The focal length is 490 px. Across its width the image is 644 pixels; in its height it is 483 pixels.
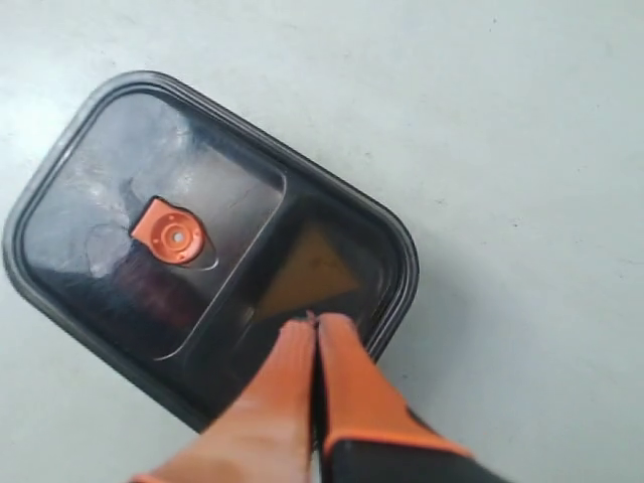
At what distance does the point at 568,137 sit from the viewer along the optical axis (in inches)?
12.82

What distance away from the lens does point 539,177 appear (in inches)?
12.76

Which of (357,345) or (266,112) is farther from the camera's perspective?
(266,112)

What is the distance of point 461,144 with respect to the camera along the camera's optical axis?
33.4 cm

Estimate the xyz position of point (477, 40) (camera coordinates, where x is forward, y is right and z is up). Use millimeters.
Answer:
(343, 107, 124)

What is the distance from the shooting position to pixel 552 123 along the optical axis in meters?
0.328

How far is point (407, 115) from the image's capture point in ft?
1.120

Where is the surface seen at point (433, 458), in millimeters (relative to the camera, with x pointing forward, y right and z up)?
(64, 14, -30)

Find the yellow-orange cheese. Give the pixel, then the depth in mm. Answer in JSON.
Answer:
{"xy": [307, 270], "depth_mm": 286}

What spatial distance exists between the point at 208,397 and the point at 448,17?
292 mm

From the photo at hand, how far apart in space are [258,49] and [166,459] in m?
0.287

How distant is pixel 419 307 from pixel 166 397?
6.32 inches

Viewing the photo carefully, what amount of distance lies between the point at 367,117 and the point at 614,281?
7.39 inches

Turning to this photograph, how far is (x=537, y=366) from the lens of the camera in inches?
12.06

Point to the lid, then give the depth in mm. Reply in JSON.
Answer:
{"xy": [122, 162], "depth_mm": 292}

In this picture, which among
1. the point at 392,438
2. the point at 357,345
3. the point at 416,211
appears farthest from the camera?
the point at 416,211

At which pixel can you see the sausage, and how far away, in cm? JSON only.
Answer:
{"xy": [152, 292], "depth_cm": 28.1}

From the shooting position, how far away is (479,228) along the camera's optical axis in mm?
324

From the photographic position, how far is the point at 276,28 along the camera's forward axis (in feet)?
1.189

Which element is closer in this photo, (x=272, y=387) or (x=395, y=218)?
(x=272, y=387)
